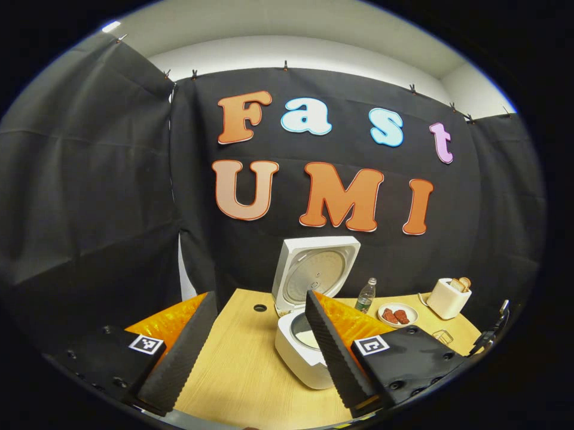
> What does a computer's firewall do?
A firewall monitors network traffic and blocks connections that aren't allowed.
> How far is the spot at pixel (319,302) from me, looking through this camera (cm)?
12.6 centimeters
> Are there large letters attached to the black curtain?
Yes, large letters are attached to the black curtain.
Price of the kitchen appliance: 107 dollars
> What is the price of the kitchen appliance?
107 dollars
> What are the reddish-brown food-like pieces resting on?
A white plate
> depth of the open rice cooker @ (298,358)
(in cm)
32.5 centimeters
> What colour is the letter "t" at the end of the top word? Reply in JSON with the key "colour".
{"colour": "purple"}
